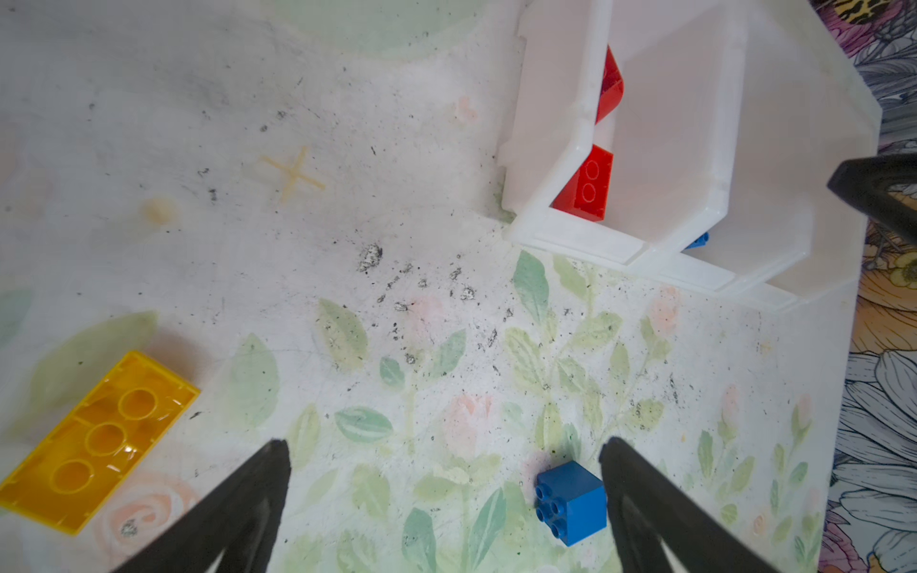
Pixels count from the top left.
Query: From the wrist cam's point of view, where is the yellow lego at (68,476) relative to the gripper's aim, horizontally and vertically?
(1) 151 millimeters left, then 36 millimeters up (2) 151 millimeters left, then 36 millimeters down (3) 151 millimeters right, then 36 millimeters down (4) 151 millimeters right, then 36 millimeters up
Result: 2
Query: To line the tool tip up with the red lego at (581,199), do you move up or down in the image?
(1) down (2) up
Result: 2
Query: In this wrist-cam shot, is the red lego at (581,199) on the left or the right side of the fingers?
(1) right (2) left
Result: 1
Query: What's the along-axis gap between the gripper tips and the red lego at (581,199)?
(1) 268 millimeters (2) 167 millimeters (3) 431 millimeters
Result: 2
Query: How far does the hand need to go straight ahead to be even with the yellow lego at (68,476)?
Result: 18 millimeters
